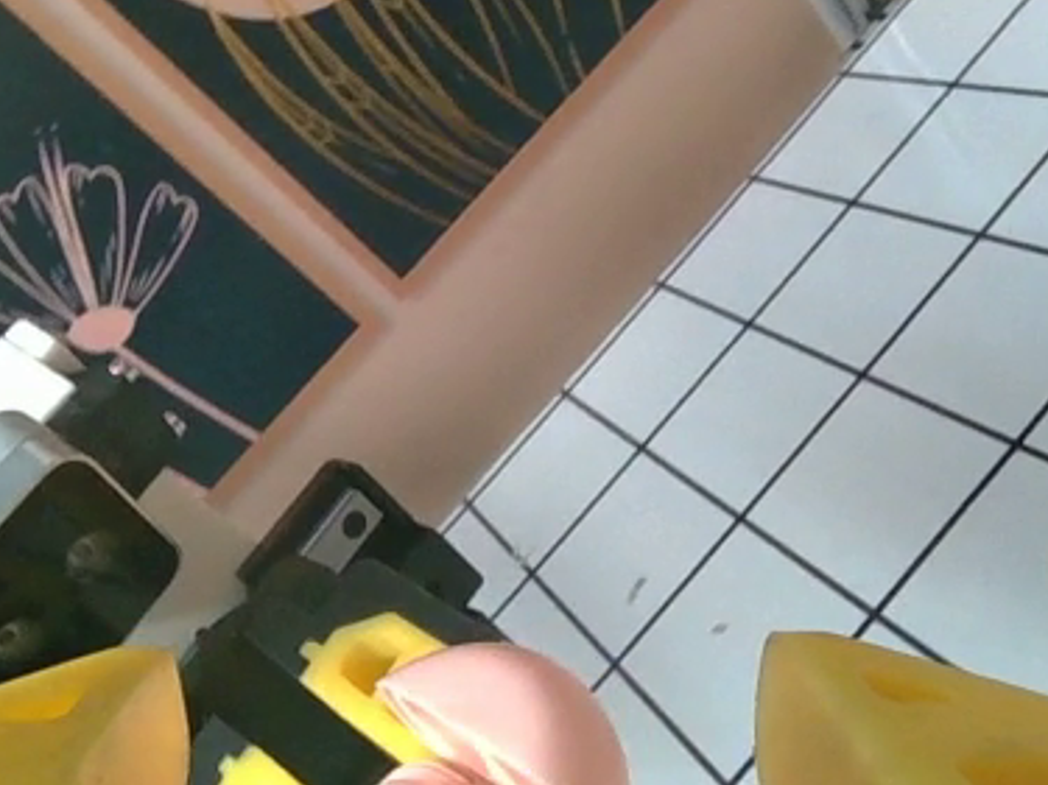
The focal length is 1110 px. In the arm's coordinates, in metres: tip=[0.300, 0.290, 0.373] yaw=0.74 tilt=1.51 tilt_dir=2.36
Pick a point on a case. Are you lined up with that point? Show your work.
Case: pixel (512, 738)
Going straight down, the gripper lands: below the picture
Gap right in the picture ≈ -0.023 m
Gap up in the picture ≈ 0.029 m
Picture right, in the arm's axes = (cos(yaw), sin(yaw)) = (cos(0.74), sin(0.74)) = (0.738, 0.674)
Picture up, in the arm's axes = (-sin(yaw), cos(yaw)) = (-0.674, 0.738)
Move = gap right * picture right + gap up * picture up = -0.023 * (0.738, 0.674) + 0.029 * (-0.674, 0.738) = (-0.037, 0.006) m
New position = tip + move = (0.300, 0.290) + (-0.037, 0.006) = (0.263, 0.296) m
Distance to move = sqrt((-0.037)^2 + 0.006^2) = 0.037 m
Lined up (within 0.02 m)? 0.037 >= 0.02, so no
